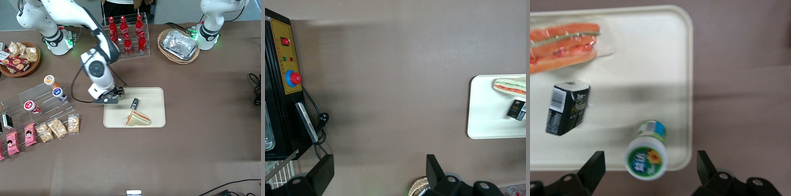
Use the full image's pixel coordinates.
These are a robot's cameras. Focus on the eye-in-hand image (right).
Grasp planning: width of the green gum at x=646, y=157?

Approximately 2.0 inches.

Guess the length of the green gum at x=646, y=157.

Approximately 3.6 inches.

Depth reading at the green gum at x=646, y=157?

Approximately 7.7 inches.

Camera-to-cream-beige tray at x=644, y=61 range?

Approximately 9.8 inches.

